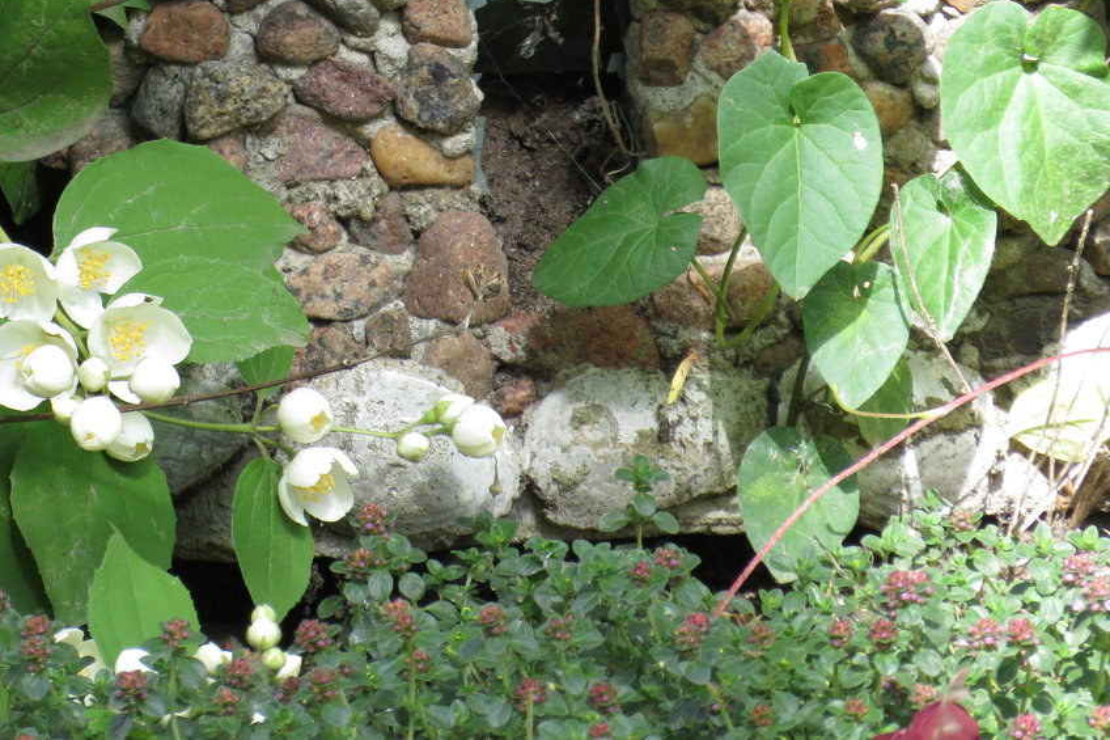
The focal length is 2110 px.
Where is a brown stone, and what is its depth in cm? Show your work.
Location: (458, 271)
Edge pixels: (456, 322), (464, 210)
Apparent size = sqrt((464 - 456)^2 + (322 - 210)^2) = 112 px
Physical size ≈ 4.5 cm
Depth = focal length * physical size / apparent size = 2110 * 4.5 / 112 = 84.8 cm
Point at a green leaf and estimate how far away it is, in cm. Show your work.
Location: (174, 207)
Edge pixels: (64, 191), (300, 225)
Apparent size = sqrt((300 - 64)^2 + (225 - 191)^2) = 238 px
Physical size ≈ 8.1 cm
Depth = focal length * physical size / apparent size = 2110 * 8.1 / 238 = 71.8 cm
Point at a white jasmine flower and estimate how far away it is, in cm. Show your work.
Location: (92, 273)
Edge pixels: (68, 316), (115, 231)
Apparent size = sqrt((115 - 68)^2 + (316 - 231)^2) = 97 px
Physical size ≈ 3.2 cm
Depth = focal length * physical size / apparent size = 2110 * 3.2 / 97 = 69.6 cm
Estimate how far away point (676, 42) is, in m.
0.849
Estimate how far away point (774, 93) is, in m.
0.760
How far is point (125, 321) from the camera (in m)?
0.675
